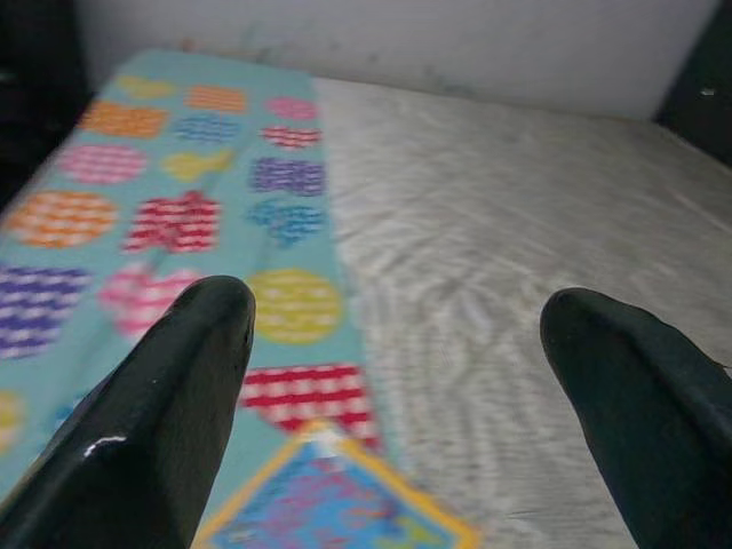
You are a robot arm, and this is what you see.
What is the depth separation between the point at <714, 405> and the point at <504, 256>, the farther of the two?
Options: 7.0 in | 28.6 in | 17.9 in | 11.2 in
28.6 in
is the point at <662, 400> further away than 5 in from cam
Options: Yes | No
No
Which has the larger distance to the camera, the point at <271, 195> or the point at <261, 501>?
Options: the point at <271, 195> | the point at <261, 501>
the point at <271, 195>
